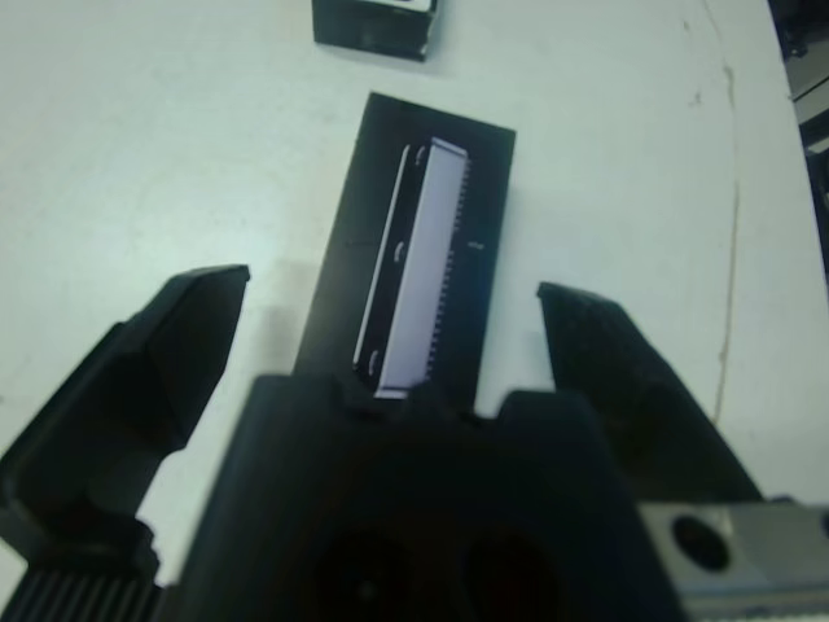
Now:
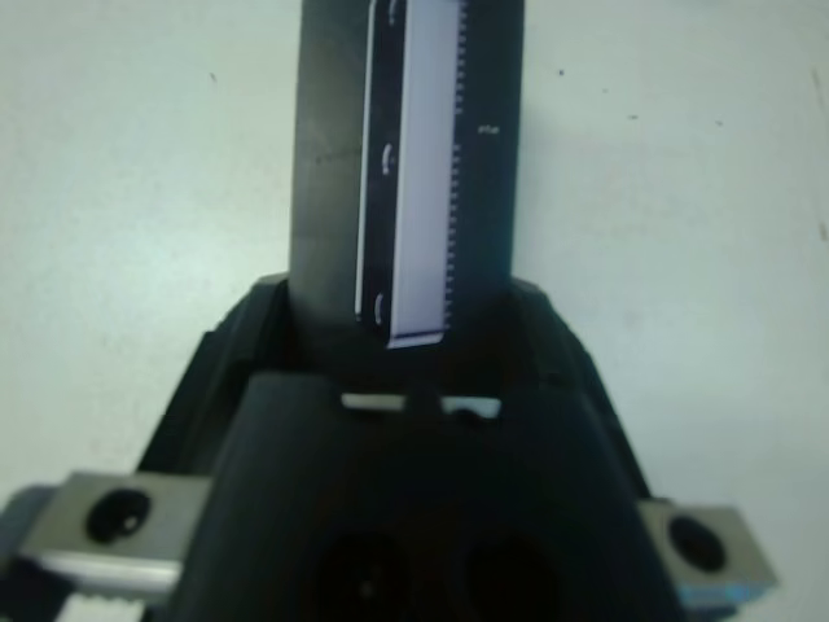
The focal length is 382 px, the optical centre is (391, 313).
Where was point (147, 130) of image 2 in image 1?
out of view
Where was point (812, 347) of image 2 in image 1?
[675, 79]
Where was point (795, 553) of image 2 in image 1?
[665, 197]
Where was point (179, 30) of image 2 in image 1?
out of view
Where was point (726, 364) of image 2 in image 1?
[609, 76]
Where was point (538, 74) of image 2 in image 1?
out of view
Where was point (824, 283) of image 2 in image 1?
[685, 46]
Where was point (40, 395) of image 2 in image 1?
[125, 29]
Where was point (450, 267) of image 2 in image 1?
moved
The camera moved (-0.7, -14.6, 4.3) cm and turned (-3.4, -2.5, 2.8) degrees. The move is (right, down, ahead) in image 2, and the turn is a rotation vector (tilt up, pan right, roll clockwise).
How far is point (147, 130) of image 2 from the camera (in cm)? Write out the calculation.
Same point in image 1: out of view, so can't triangulate
Depth by eye ~ 12.7 cm
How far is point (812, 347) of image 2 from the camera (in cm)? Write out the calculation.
Same point in image 1: (675, 79)
Lens distortion: too large to triangulate
Depth by eye ~ 13.1 cm
